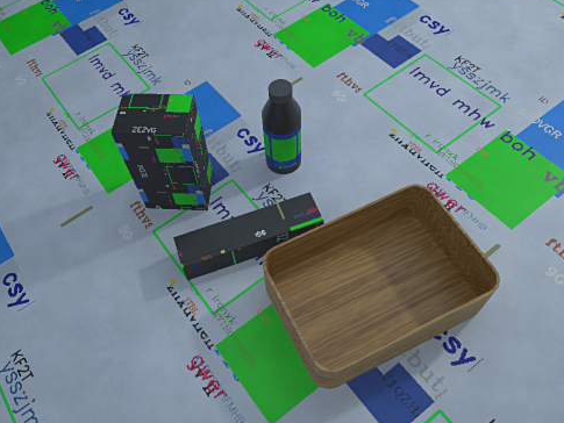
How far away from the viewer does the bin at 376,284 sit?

about 67.2 cm

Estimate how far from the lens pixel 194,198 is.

about 70.9 cm

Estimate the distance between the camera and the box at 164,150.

about 61.8 cm

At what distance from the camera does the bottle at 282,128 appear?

about 67.5 cm

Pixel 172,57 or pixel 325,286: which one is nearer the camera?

pixel 325,286

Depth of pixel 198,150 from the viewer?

about 65.8 cm

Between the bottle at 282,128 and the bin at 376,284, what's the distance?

about 22.9 cm

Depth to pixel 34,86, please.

about 87.6 cm

